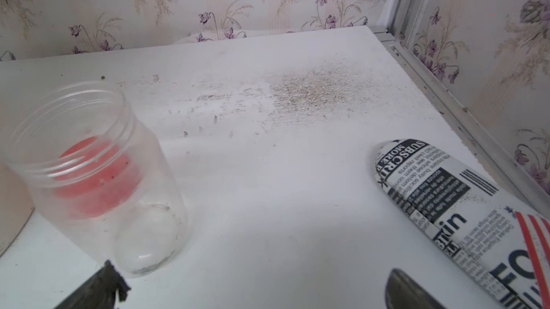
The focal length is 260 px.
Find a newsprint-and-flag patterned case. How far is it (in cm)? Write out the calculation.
Pixel: (480, 217)
Edge pixels: (473, 280), (534, 210)
Size in pixels = √((534 − 473)² + (280 − 210)²) = 93 px
True size ≈ 6.1 cm
Depth = focal length × true size ÷ size in pixels = 260 × 6.1 ÷ 93 = 17.1 cm
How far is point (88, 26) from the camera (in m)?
0.488
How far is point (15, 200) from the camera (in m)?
0.231
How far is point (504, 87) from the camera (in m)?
0.314
